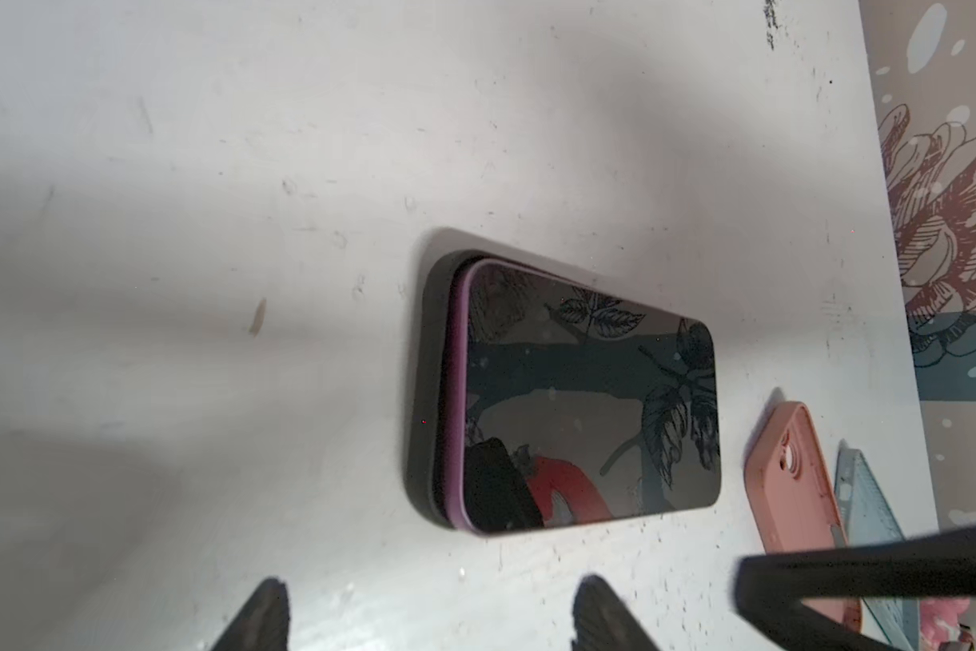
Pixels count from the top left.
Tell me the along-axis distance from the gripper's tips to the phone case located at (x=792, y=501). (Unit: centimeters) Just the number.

16.0

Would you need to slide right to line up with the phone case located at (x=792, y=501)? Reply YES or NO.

YES

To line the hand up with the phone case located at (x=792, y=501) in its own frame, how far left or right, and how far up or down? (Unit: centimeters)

20.9 right; 14.7 down

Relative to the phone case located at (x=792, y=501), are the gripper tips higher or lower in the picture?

lower

